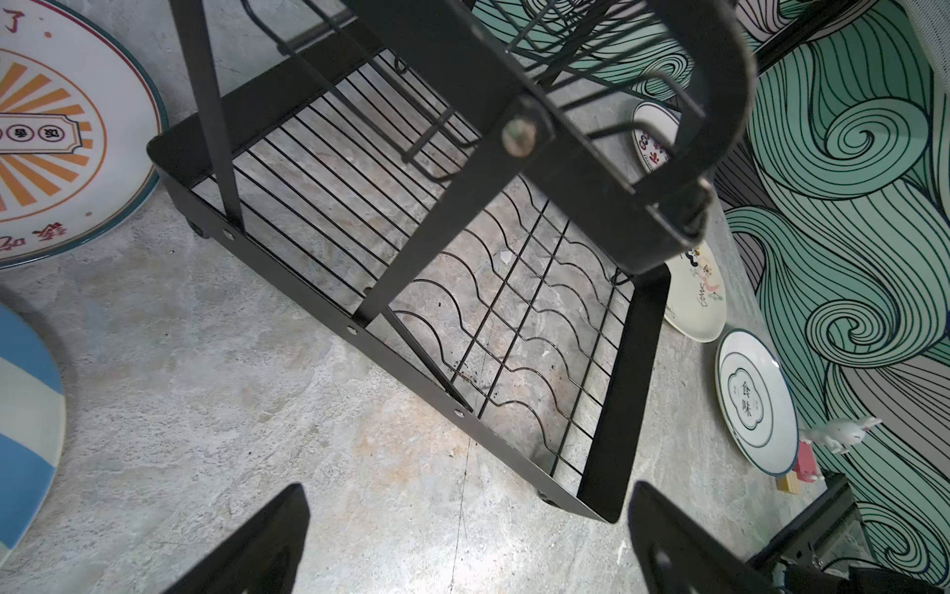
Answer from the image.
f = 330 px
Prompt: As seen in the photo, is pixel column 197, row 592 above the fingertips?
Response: No

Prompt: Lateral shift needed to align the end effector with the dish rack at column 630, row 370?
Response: Right 17.5cm

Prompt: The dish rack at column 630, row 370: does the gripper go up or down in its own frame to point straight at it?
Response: Down

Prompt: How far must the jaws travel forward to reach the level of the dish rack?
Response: Roughly 22.4cm

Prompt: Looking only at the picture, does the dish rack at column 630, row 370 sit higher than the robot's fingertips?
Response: Yes

